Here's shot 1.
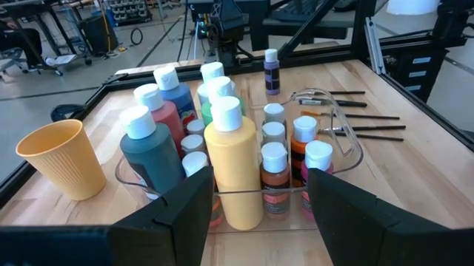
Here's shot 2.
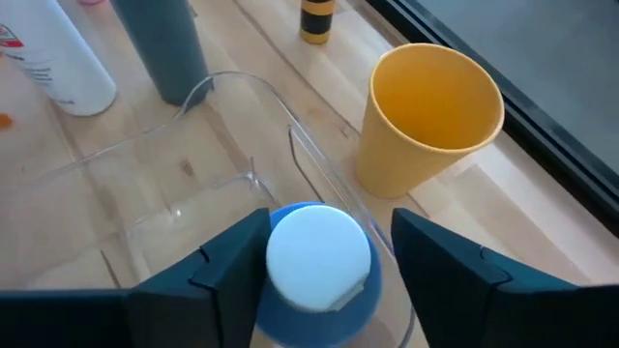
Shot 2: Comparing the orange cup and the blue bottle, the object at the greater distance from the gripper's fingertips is the orange cup.
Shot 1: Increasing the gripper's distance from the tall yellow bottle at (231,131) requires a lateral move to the right.
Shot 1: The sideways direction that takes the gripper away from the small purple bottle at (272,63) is left.
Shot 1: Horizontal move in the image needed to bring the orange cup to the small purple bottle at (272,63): right.
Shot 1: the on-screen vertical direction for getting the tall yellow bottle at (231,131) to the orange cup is down
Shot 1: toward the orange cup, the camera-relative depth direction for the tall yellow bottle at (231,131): farther
